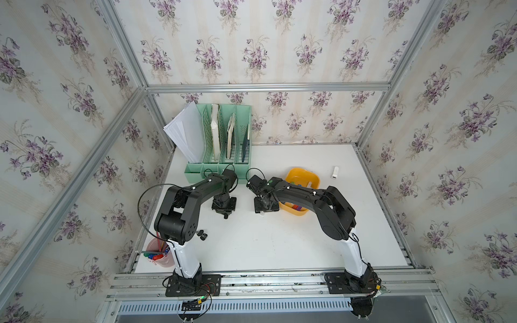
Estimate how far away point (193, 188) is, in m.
0.558
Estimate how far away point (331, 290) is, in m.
0.735
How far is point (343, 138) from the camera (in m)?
1.264
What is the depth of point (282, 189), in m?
0.656
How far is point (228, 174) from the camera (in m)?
0.818
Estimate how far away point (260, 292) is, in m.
0.738
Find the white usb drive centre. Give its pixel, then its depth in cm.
(256, 218), 92.4 cm
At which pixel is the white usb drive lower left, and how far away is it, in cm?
(223, 236), 89.8 cm
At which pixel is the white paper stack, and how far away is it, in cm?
(187, 130), 96.5 cm
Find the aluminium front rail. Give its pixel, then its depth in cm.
(250, 287), 75.2 cm
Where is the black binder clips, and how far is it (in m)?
(203, 237), 0.857 m
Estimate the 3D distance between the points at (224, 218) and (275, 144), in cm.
58.9
